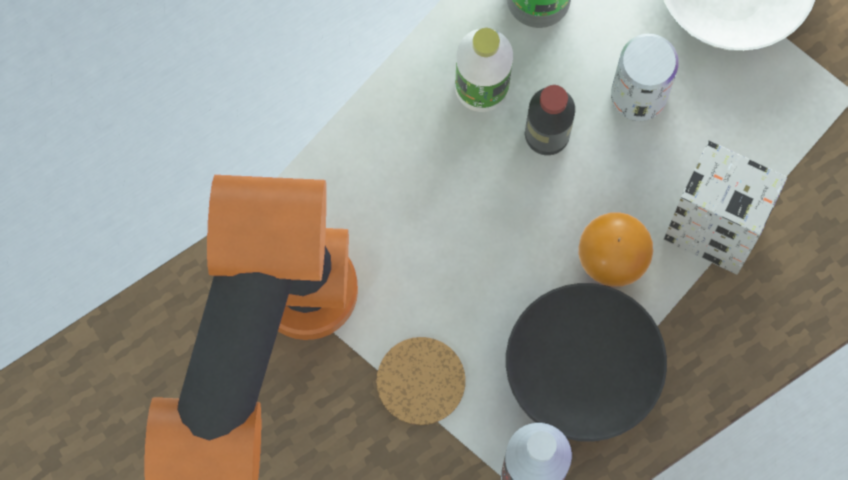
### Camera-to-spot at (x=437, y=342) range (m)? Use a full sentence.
From the lens, the spot at (x=437, y=342) is about 2.57 metres away.

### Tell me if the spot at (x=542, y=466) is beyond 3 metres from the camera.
no

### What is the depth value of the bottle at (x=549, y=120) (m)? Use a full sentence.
The z-distance from the camera to the bottle at (x=549, y=120) is 2.53 metres.

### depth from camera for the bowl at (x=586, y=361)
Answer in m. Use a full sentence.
The z-distance from the camera to the bowl at (x=586, y=361) is 2.57 metres.

